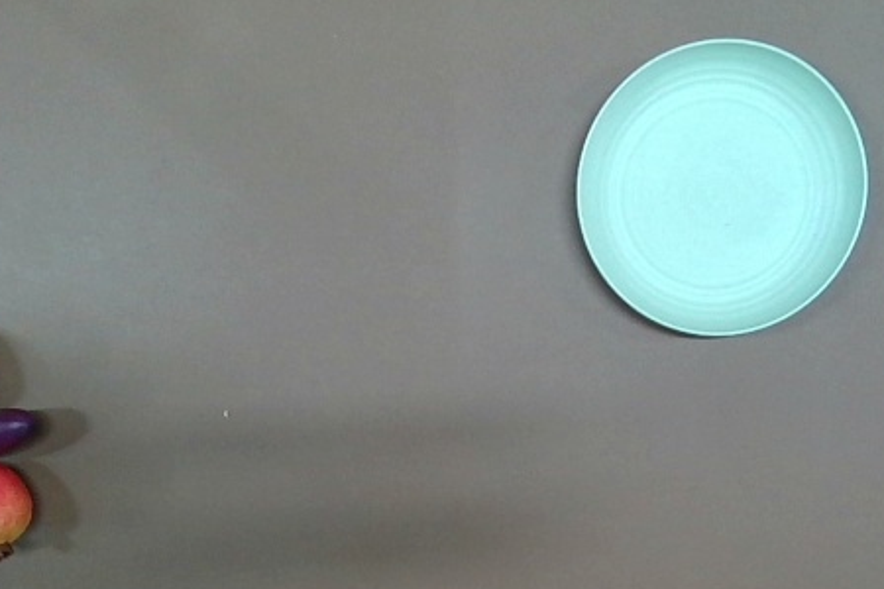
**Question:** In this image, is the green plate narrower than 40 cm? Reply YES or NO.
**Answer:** YES

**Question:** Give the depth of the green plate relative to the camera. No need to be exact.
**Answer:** 60 cm

